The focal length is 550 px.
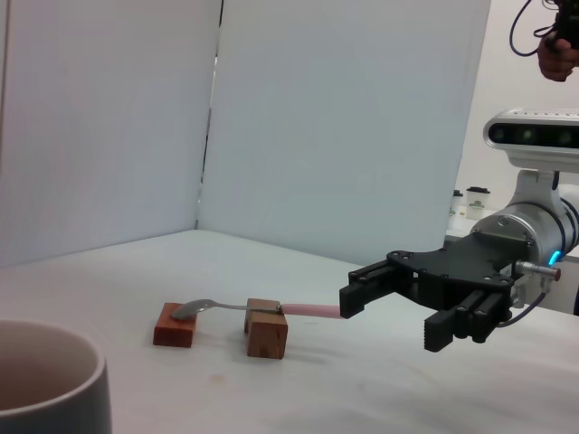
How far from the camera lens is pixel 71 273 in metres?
0.60

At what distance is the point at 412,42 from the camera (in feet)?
2.67

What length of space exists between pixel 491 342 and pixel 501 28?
189.4 centimetres

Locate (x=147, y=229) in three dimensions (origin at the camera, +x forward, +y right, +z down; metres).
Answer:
(0.819, -0.202, 0.015)

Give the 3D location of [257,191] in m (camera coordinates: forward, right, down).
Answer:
(0.921, -0.044, -0.047)

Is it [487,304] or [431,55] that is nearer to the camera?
[487,304]

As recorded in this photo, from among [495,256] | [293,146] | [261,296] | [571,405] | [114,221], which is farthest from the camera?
[293,146]

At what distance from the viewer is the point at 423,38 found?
31.88 inches

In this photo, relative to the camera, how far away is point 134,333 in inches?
18.16

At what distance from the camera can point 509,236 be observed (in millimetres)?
386

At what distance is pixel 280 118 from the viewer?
0.90 metres

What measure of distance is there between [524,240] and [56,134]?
0.49 m

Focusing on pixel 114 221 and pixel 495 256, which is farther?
pixel 114 221

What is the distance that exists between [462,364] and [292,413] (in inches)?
8.07

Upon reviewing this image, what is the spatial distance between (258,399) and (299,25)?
0.65 metres

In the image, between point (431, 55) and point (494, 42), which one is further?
point (494, 42)

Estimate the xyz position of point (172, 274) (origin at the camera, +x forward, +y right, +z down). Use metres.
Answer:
(0.653, -0.132, 0.065)

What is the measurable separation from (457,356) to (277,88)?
0.54 meters

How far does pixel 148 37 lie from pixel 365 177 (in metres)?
0.37

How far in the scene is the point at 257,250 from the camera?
2.808 feet

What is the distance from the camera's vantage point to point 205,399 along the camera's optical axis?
36.8 cm

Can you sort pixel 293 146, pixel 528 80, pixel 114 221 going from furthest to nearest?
pixel 528 80, pixel 293 146, pixel 114 221

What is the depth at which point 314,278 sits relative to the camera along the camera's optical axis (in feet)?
2.38
